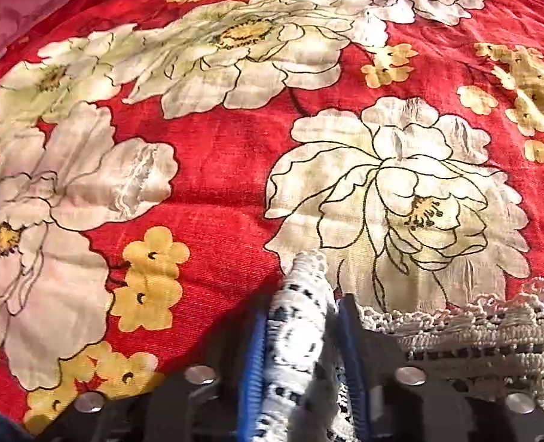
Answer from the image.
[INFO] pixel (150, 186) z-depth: 15.6cm
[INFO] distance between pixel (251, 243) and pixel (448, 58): 15.9cm
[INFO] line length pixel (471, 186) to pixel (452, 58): 9.6cm
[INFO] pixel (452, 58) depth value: 18.2cm
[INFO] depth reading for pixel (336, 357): 9.9cm
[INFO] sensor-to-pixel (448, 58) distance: 18.2cm
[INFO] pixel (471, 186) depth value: 13.7cm
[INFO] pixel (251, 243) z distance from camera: 13.5cm
